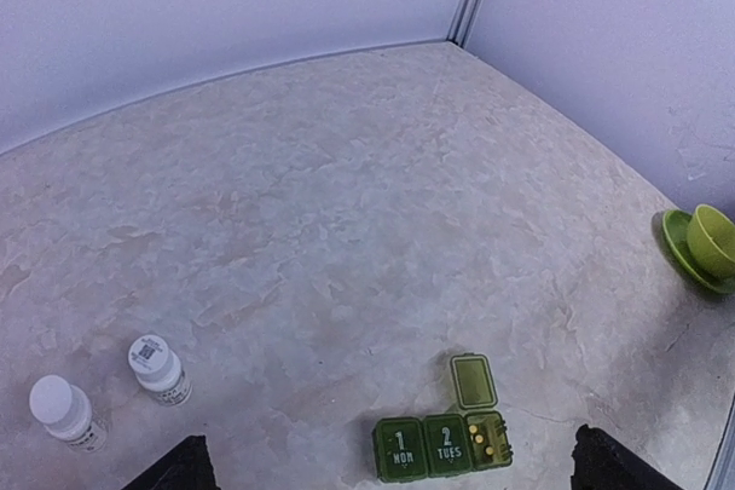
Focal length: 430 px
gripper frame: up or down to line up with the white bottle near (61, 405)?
Down
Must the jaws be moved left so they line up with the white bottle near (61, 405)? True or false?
True
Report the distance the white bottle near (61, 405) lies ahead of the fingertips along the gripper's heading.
Approximately 53 millimeters
